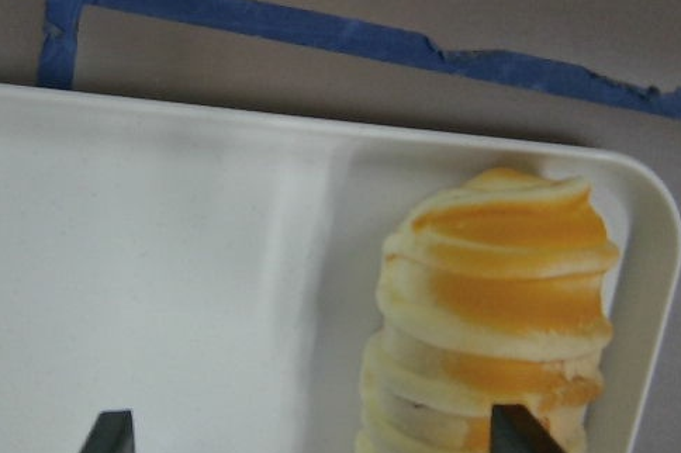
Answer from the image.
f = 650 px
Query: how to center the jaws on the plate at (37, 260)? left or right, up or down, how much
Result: 7.8 cm to the left, 3.3 cm up
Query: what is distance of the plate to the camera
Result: 19.5 cm
